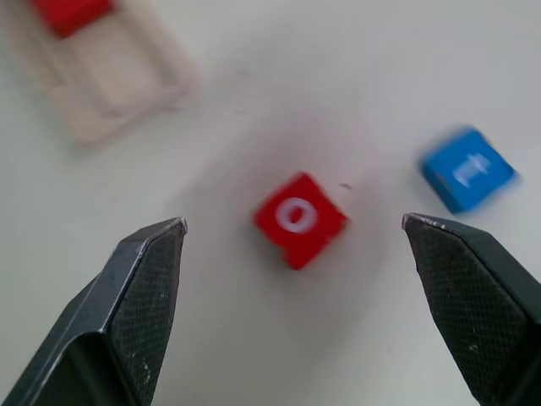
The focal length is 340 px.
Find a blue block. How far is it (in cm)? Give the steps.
Pixel: (465, 169)
Edges: (436, 191), (492, 149)
Span in the image = sqrt((492 - 436)^2 + (191 - 149)^2) = 70 px
True span ≈ 3.1 cm
Distance = focal length * true span / span in the image = 340 * 3.1 / 70 = 15.1 cm
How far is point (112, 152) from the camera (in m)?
0.15
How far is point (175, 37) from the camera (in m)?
0.16
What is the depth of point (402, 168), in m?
0.16
